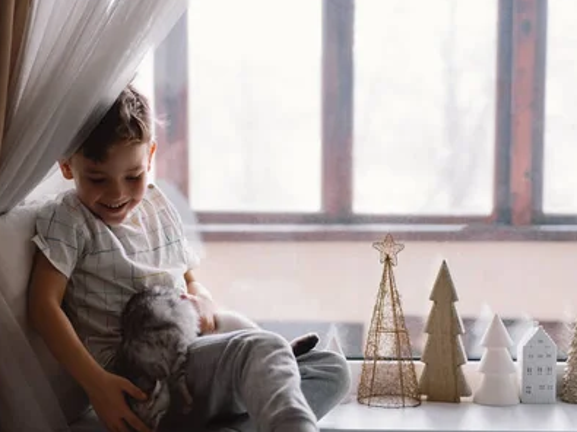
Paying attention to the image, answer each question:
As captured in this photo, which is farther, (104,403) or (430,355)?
(430,355)

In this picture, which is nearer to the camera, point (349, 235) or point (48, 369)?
point (48, 369)

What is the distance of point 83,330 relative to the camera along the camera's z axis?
1620 millimetres

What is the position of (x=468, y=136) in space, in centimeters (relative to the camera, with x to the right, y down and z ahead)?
(37, -16, 195)

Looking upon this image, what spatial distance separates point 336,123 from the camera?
1.95 metres

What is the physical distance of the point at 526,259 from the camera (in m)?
1.95

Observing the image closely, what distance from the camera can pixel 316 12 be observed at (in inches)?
76.3

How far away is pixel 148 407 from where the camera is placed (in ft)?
4.93

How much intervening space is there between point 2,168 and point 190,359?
438 mm

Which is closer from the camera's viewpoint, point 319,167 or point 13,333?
point 13,333

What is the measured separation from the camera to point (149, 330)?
1.53 m

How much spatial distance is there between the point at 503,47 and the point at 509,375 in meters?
0.66

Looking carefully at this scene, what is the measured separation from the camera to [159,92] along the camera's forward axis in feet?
6.40

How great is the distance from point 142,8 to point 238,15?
17.6 inches

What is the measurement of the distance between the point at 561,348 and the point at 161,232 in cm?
87

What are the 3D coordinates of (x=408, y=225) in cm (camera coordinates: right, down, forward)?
(25, 2, 196)

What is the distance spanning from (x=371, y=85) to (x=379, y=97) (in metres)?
0.03

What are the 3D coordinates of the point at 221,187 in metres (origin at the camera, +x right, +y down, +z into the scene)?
(-0.14, -0.06, 1.98)

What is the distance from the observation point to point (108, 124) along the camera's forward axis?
1.56m

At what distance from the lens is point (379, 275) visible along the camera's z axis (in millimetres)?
1956

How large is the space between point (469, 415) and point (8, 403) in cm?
82
